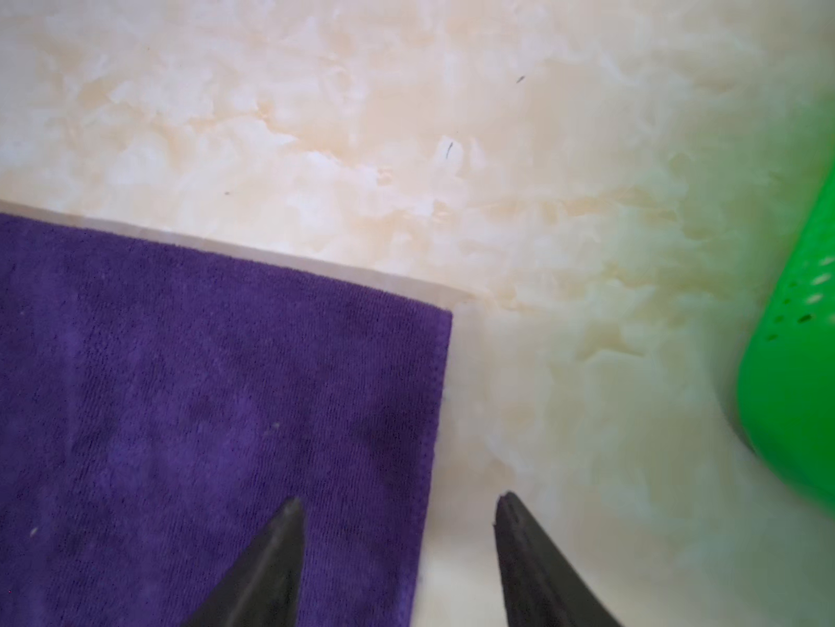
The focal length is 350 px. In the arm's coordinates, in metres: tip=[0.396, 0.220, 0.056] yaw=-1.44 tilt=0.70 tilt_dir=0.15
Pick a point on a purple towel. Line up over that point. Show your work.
Purple towel: pixel (144, 406)
Spot straight below the gripper: (396, 482)
Error right in the picture ≈ -0.098 m
Error up in the picture ≈ 0.027 m
Picture right, in the arm's axes = (cos(yaw), sin(yaw)) = (cos(-1.44), sin(-1.44)) = (0.130, -0.991)
Picture up, in the arm's axes = (-sin(yaw), cos(yaw)) = (0.991, 0.130)
Move = error right · picture right + error up · picture up = -0.098 · (0.130, -0.991) + 0.027 · (0.991, 0.130) = (0.014, 0.101) m
Target = tip + move = (0.396, 0.220) + (0.014, 0.101) = (0.410, 0.321) m
Distance to move = √(0.014² + 0.101²) = 0.102 m
Lined up already (within 0.02 m)? 0.102 ≥ 0.02, so no
